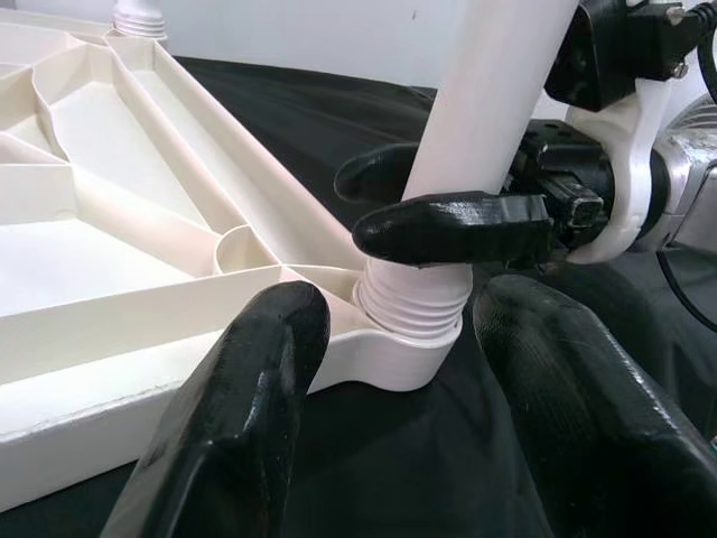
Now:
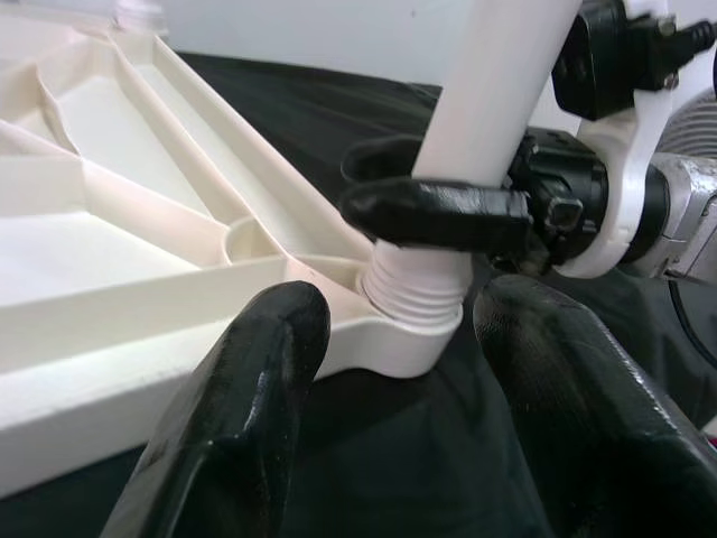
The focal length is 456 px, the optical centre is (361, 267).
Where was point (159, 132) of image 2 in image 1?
[155, 138]
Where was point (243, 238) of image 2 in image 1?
[237, 247]
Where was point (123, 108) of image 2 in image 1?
[120, 114]
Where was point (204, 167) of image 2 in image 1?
[199, 174]
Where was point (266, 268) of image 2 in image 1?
[259, 277]
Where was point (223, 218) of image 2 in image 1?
[217, 226]
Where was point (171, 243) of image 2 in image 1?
[164, 252]
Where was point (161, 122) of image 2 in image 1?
[157, 128]
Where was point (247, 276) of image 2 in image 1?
[239, 286]
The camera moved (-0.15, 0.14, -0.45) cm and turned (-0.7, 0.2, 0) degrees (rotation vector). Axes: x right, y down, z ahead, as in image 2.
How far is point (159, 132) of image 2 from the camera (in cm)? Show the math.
In image 1: (155, 138)
Lens distortion: small
Without the rotation = (155, 138) rotated by (0.7, -0.2, 0) degrees = (152, 132)
Parallax in x = 152 - 159 = -7 px, too small to triangulate
Depth by eye ~ 23.7 cm
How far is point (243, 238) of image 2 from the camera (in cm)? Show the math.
In image 1: (237, 247)
Lens distortion: small
Without the rotation = (237, 247) rotated by (0.7, -0.2, 0) degrees = (235, 241)
Parallax in x = 235 - 243 = -8 px, too small to triangulate
Depth by eye ~ 15.7 cm
